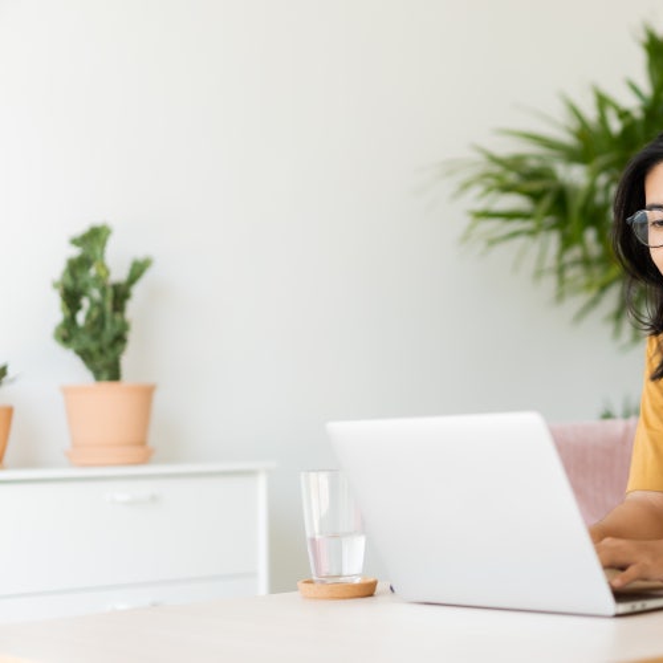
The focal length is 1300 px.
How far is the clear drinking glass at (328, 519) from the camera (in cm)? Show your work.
Edges: (328, 469), (340, 582)
Real size ≈ 13.0 cm
Size in the image = sqrt((340 - 328)^2 + (582 - 469)^2) = 114 px
Distance from the camera = focal length * real size / size in the image = 1300 * 13.0 / 114 = 148.2 cm
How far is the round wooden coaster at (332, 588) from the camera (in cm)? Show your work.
Edges: (298, 590), (376, 588)
Real size ≈ 8.9 cm
Size in the image = sqrt((376 - 298)^2 + (590 - 588)^2) = 78 px
Distance from the camera = focal length * real size / size in the image = 1300 * 8.9 / 78 = 148.3 cm
